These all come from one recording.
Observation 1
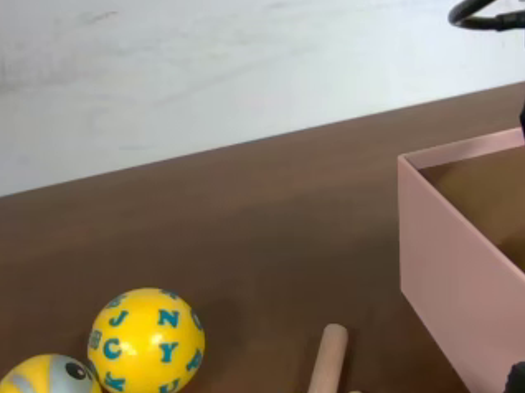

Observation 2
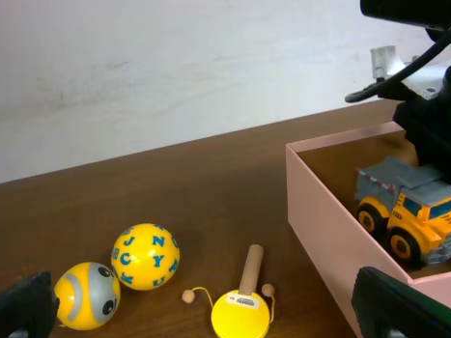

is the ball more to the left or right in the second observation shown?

left

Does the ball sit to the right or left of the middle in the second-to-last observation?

left

